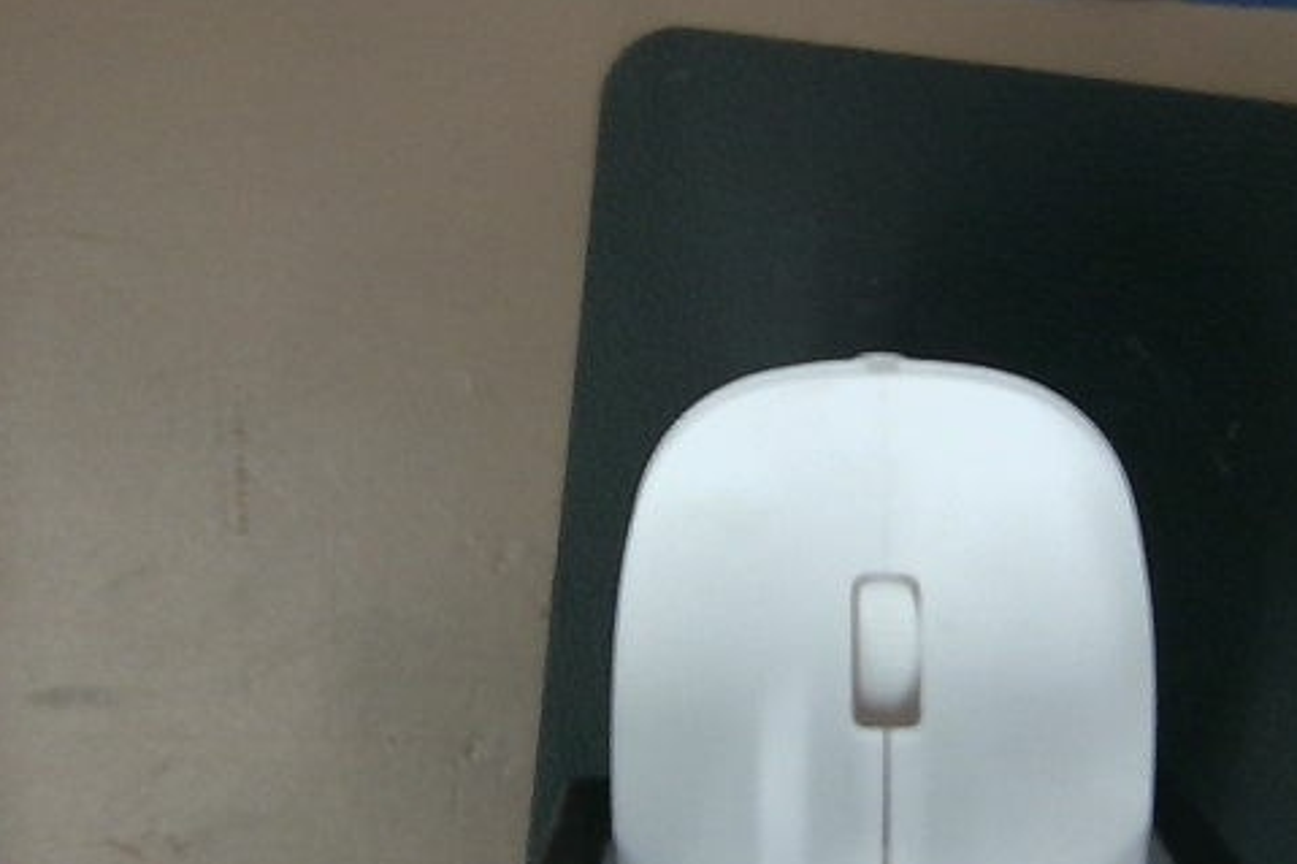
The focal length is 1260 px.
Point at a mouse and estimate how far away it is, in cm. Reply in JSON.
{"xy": [886, 629], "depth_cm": 13.6}
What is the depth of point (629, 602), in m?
0.138
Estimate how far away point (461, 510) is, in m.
0.194
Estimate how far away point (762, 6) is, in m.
0.184
